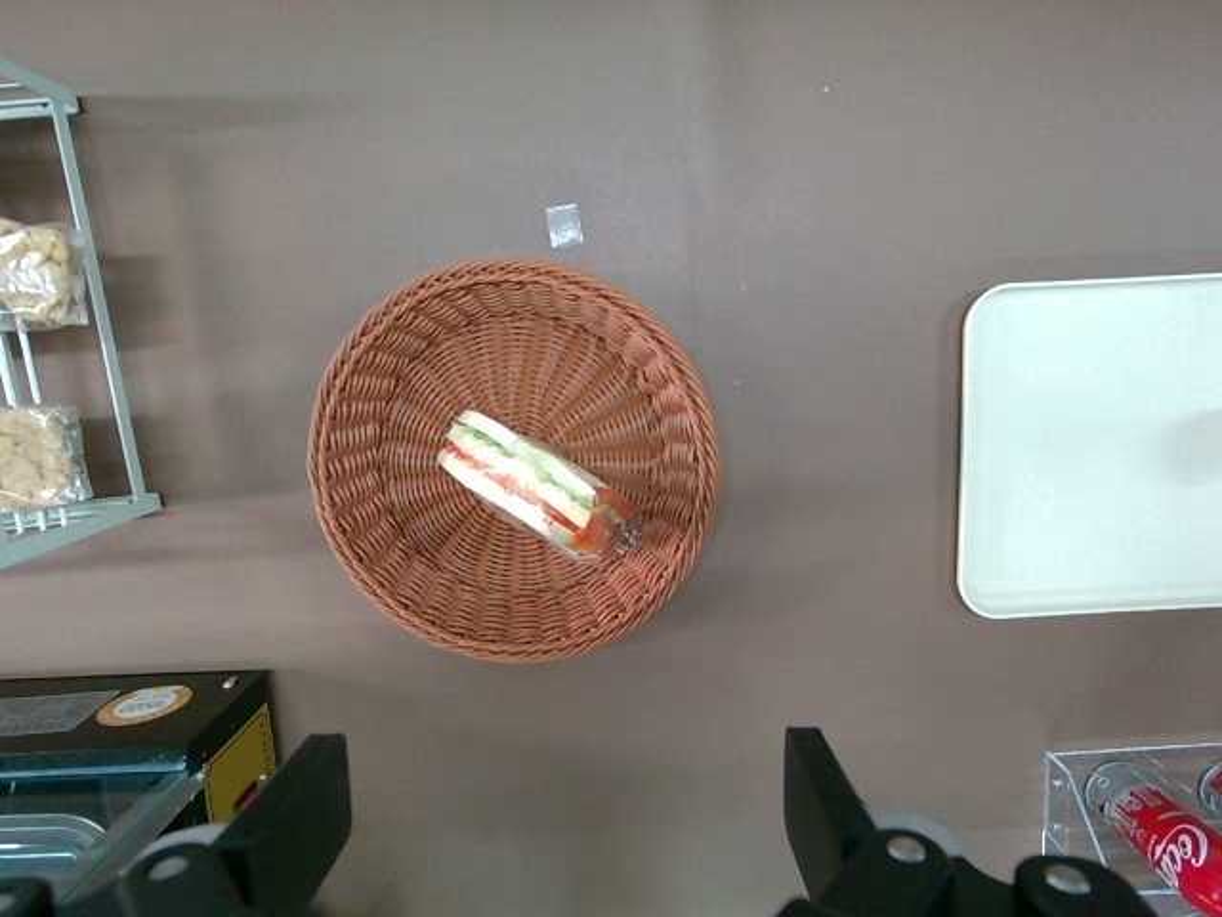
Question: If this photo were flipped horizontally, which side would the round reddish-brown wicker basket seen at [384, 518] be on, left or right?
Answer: right

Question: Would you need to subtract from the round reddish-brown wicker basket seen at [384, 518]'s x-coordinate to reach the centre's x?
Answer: no

